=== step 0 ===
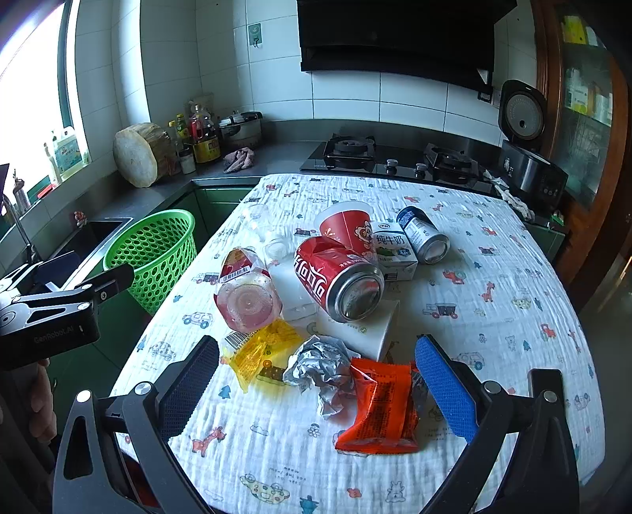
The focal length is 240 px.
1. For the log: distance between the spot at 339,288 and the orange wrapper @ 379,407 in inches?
Straight line: 4.6 inches.
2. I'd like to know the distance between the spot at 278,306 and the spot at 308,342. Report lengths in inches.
1.9 inches
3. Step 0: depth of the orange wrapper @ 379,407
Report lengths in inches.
7.5 inches.
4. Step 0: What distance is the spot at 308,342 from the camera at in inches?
Close to 9.3 inches.
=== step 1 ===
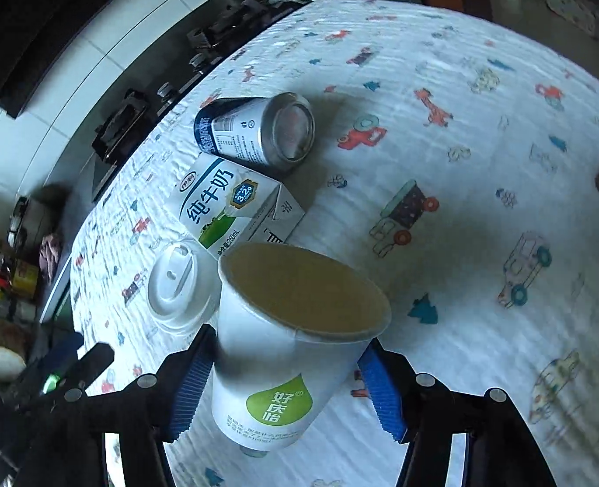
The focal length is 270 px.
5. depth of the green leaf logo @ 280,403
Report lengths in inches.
I'd say 3.3 inches.
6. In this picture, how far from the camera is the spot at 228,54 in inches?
18.6 inches from the camera.
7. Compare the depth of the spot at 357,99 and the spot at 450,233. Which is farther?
My answer is the spot at 357,99.
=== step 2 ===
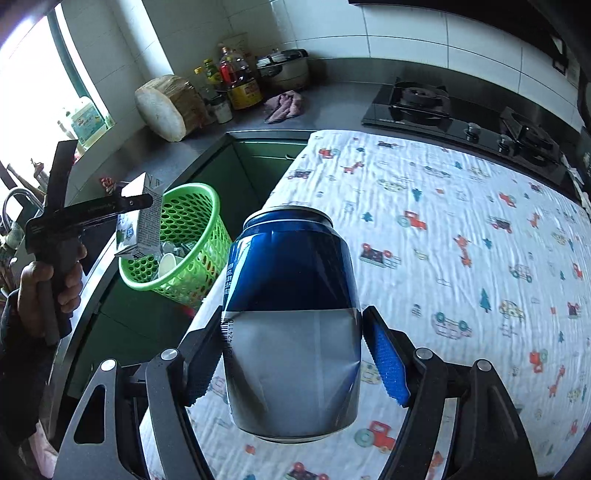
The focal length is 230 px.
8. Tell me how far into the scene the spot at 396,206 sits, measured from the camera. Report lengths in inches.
About 12.5 inches.
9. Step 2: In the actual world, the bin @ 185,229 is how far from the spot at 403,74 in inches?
They're about 38.3 inches apart.
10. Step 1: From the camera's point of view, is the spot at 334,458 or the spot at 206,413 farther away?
The spot at 206,413 is deeper.
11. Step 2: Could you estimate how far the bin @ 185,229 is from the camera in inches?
Roughly 21.7 inches from the viewpoint.
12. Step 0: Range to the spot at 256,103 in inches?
40.8 inches, roughly.
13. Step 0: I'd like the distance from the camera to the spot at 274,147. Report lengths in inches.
Approximately 41.9 inches.
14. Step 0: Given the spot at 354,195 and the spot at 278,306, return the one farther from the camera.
The spot at 354,195.
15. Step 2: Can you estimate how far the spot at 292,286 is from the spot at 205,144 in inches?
About 28.8 inches apart.
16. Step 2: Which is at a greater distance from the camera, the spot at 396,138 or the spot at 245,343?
the spot at 396,138
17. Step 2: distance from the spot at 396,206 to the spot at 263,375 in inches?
Just about 12.3 inches.
